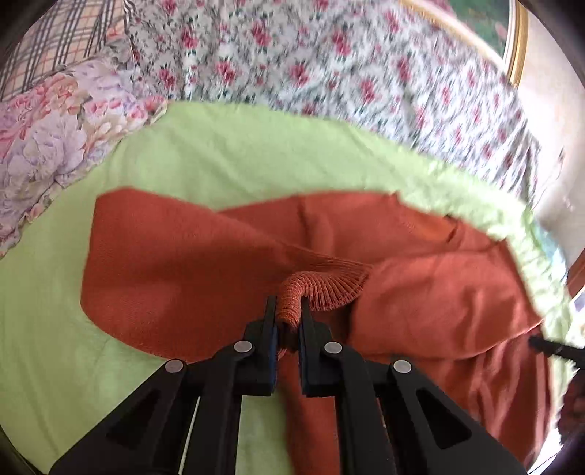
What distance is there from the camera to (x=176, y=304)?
4.88 inches

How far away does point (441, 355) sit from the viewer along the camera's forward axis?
0.494ft

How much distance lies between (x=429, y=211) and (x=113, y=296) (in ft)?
1.459

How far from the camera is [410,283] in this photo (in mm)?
202

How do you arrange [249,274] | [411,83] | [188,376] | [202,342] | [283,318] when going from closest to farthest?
[188,376], [283,318], [202,342], [249,274], [411,83]

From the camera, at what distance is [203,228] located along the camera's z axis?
0.445 feet

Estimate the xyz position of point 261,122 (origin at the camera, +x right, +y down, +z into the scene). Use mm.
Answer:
(-46, -220, 360)

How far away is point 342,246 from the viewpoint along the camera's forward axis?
0.220 meters

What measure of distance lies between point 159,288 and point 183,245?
1.25 inches

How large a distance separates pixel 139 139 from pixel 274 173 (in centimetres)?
24.8

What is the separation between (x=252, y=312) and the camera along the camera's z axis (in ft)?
0.454

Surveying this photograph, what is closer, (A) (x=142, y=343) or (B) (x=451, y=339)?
(A) (x=142, y=343)

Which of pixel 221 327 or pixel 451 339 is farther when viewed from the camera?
pixel 451 339

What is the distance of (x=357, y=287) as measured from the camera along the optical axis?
0.172 meters

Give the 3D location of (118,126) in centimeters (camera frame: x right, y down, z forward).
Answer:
(-30.7, -21.5, 27.9)

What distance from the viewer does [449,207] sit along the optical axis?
0.365 meters

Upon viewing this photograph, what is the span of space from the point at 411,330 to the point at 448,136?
52.7 centimetres
